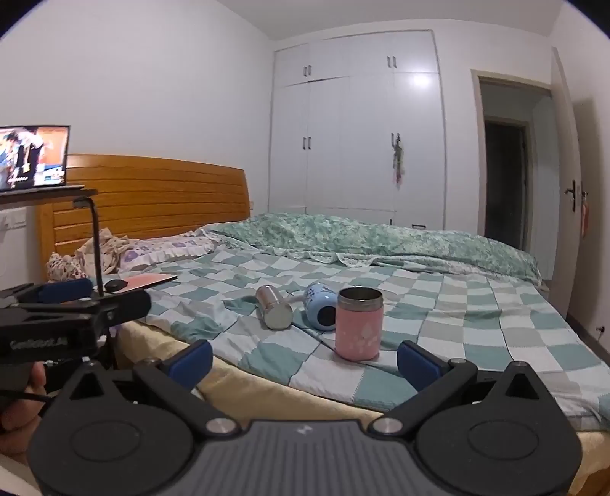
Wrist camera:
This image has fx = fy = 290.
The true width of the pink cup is 0.079 metres.
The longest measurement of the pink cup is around 0.130 metres.
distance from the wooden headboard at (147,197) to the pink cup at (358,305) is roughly 1.623 metres
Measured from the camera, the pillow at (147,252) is 1.136 metres away.
